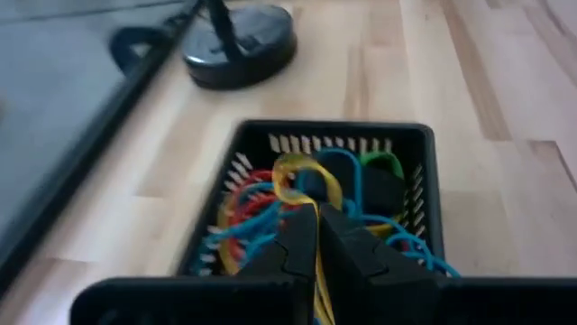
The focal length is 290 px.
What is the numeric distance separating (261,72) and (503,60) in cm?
21.8

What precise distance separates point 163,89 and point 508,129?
12.61 inches

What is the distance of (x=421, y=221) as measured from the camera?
0.134 metres

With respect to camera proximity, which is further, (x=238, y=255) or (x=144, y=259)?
(x=144, y=259)

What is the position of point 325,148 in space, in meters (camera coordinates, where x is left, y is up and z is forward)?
(-0.019, 0.009, 0.164)

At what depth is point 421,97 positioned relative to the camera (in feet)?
0.800

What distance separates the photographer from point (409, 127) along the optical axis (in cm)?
15.6

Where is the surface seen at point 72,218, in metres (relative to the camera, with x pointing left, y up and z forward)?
(0.173, -0.043, 0.229)

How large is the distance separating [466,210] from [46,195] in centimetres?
30.6

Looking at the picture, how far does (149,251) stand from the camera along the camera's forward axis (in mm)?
200

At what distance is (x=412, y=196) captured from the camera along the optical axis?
14.8 centimetres

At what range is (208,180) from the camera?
229 millimetres

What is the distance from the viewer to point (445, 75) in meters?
0.254

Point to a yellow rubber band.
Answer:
(302,181)

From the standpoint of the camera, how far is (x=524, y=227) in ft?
0.546

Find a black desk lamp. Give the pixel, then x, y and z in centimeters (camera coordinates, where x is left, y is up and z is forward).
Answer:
(240, 41), at (5.1, 12.5, 29.4)

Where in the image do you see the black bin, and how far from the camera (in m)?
(335,134), 0.172 m

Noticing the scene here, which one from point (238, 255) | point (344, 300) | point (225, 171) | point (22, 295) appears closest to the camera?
point (344, 300)

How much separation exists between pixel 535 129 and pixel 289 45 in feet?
0.724

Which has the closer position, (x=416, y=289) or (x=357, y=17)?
(x=416, y=289)
